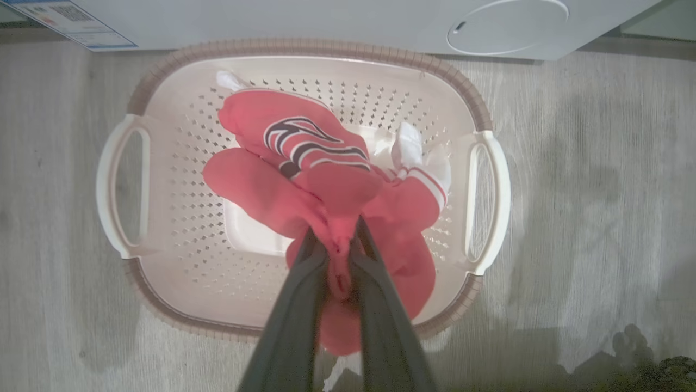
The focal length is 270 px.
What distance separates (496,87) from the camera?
38.1 centimetres

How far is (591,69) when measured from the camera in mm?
379

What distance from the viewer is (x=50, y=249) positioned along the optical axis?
1.311 feet

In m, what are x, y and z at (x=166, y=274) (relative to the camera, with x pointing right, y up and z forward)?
(-0.181, -0.067, 0.259)

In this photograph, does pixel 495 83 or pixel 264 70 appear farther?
pixel 495 83

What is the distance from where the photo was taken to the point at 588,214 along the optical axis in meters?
0.387

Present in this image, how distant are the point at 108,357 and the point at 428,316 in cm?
50.6

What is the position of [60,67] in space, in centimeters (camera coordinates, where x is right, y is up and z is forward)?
(-45.2, 21.9, 38.7)

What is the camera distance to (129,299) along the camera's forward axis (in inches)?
15.70

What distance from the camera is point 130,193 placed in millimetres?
250

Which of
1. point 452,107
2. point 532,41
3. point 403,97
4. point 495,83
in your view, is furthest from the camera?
point 495,83

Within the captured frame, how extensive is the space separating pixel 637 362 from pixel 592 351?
0.285ft

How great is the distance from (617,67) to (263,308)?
0.593 meters

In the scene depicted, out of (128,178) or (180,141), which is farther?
(180,141)

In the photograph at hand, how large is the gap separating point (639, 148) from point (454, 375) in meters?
0.445

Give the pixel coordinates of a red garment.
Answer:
(293,164)

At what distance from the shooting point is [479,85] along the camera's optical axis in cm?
38.1

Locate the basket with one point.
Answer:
(304, 46)

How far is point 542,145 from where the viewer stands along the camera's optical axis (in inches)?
15.11
